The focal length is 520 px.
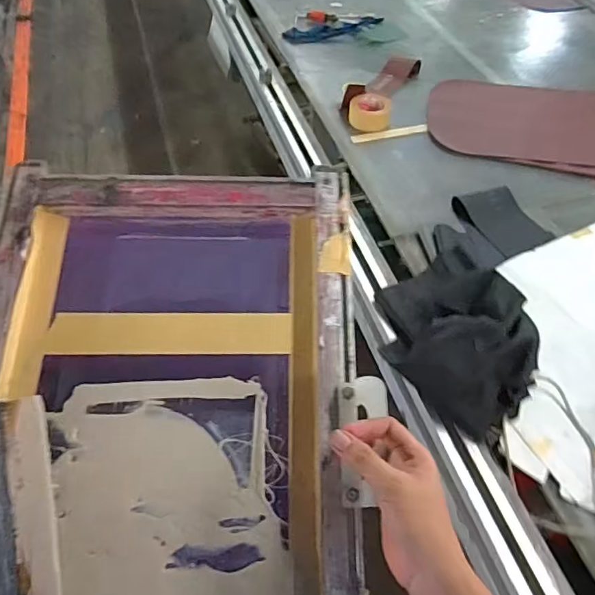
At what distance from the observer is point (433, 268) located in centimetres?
99.6

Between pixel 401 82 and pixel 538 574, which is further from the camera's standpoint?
pixel 401 82

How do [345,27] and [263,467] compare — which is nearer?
[263,467]

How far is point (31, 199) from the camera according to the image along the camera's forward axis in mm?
608

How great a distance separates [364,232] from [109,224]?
0.61 meters

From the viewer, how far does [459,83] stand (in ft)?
4.56

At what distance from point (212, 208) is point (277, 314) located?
0.15 metres

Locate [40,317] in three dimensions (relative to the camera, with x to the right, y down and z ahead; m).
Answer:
(-0.279, 0.023, 0.584)

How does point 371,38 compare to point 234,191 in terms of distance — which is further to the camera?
point 371,38

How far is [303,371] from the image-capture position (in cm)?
55.7

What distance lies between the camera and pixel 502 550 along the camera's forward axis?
679 mm

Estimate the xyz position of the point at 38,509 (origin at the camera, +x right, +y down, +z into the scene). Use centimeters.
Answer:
(-22.0, 18.3, 45.5)

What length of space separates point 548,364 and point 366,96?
0.84m

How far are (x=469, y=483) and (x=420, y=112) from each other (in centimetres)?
107.9

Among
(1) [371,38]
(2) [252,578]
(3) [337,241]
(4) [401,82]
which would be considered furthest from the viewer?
(1) [371,38]

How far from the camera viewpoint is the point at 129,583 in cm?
48.1

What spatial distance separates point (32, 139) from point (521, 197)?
2.27 metres

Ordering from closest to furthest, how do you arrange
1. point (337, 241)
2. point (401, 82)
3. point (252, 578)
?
point (252, 578)
point (337, 241)
point (401, 82)

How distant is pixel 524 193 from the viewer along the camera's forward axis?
119.3cm

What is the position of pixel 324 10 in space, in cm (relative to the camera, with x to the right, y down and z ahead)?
(9.9, -97.5, 178.0)

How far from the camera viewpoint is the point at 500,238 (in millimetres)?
1116

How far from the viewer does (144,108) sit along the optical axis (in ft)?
8.76

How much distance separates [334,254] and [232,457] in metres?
0.24
